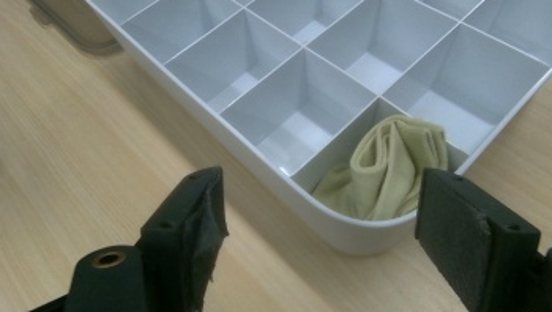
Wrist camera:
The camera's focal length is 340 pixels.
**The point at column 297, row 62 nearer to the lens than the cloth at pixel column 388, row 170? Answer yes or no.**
no

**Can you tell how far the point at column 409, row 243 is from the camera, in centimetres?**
20.7

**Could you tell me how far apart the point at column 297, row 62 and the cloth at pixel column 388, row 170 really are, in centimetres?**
10.3

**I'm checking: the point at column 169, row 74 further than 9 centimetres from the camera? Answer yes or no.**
yes

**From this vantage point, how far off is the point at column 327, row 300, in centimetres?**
19.8

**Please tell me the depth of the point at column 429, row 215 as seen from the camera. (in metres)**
0.089

